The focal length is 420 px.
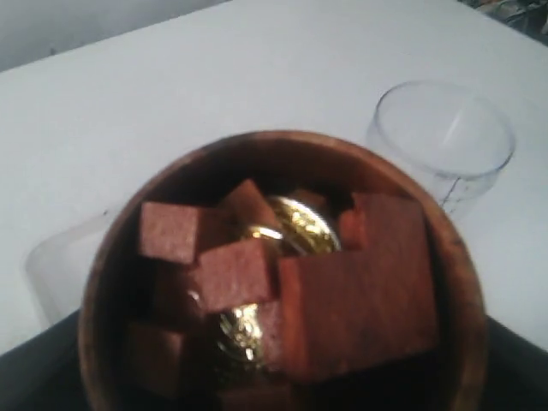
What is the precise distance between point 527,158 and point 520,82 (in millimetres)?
155

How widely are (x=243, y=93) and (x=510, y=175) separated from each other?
31.9cm

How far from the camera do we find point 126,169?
0.44m

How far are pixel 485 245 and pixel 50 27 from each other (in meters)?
0.61

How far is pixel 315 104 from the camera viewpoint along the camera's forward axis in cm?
52.5

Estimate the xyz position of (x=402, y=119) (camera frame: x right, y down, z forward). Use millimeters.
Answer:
(90, -47, 295)

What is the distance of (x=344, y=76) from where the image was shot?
56.9 centimetres

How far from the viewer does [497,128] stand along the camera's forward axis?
10.57 inches

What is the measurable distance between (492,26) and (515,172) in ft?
1.12

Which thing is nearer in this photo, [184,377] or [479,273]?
[184,377]

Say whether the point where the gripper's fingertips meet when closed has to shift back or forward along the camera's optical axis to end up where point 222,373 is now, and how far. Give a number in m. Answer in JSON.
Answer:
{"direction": "back", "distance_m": 0.048}

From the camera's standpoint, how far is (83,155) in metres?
0.45

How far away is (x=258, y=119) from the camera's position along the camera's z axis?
50.5cm

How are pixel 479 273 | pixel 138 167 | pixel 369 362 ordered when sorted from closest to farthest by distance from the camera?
pixel 369 362
pixel 479 273
pixel 138 167

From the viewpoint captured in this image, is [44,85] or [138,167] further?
[44,85]

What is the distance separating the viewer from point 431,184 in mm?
250

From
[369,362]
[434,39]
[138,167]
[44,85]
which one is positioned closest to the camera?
[369,362]

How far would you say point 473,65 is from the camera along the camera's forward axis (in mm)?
597

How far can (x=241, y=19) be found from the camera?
667 mm

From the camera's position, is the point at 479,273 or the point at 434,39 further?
the point at 434,39

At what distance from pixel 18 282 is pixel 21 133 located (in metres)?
0.19

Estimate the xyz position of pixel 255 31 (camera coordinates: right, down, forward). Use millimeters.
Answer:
(-26, -237, 645)

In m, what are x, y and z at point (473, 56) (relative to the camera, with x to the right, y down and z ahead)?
(0.290, -0.187, 0.613)

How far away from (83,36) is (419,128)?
1.758 feet

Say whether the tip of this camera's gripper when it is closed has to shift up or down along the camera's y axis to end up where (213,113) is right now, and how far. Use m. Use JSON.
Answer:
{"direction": "up", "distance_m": 0.120}

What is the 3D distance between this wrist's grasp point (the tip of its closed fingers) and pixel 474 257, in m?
0.32

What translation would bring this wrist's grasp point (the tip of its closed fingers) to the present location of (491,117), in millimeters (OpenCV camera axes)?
(138, -76, 153)
